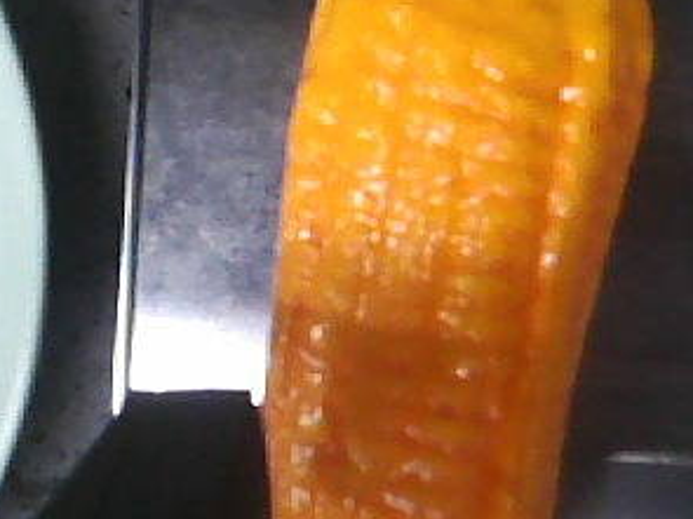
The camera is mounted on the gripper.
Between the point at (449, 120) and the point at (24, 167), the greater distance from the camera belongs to the point at (24, 167).
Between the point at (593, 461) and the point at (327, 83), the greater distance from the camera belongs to the point at (593, 461).
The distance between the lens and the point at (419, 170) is 14cm.
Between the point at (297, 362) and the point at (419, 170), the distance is 3cm.
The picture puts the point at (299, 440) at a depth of 14cm.
